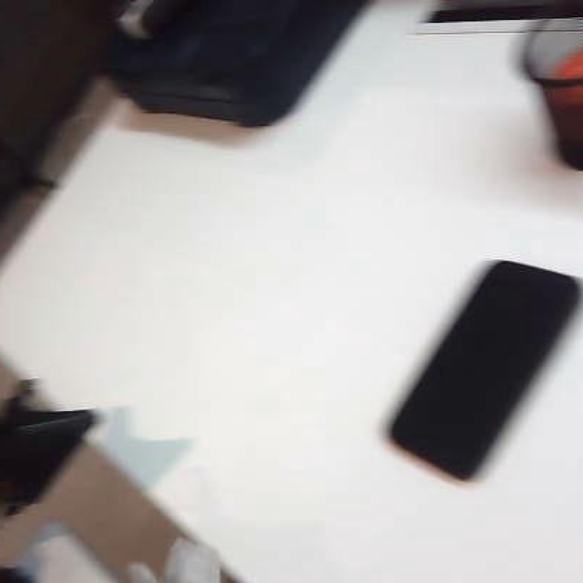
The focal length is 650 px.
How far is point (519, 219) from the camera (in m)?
0.519
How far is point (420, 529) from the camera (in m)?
0.453
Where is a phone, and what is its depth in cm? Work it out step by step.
Position in the image: (470, 387)
Endpoints: (426, 460), (540, 270)
Size in the image = √((540 − 426)² + (460 − 270)²) = 222 px
Real size ≈ 16.2 cm
Depth = focal length × real size / size in the image = 650 × 16.2 / 222 = 47.4 cm
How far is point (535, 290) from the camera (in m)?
0.472
